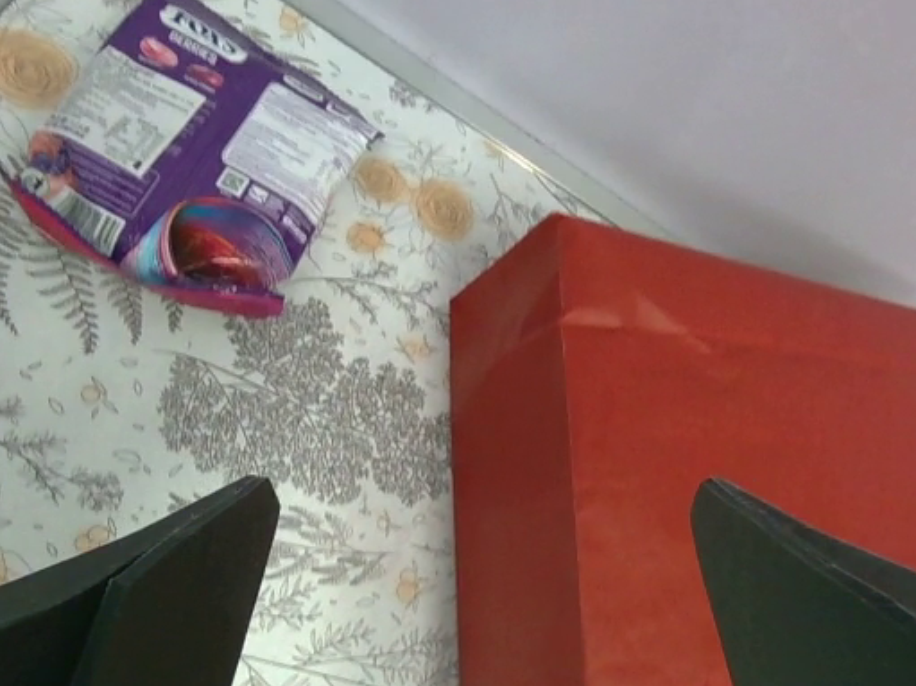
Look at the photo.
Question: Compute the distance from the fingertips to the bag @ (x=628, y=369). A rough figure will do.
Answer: 17 centimeters

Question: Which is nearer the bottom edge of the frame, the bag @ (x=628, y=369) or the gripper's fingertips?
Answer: the gripper's fingertips

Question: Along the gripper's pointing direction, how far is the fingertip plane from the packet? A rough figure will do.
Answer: 22 centimeters

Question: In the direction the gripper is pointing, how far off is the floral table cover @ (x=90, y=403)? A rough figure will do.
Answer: 12 centimeters

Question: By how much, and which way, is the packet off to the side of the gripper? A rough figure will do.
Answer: 14 centimeters left

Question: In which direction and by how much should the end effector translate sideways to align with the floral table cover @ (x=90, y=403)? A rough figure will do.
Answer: 18 centimeters left

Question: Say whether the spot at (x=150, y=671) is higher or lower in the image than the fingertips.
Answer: lower

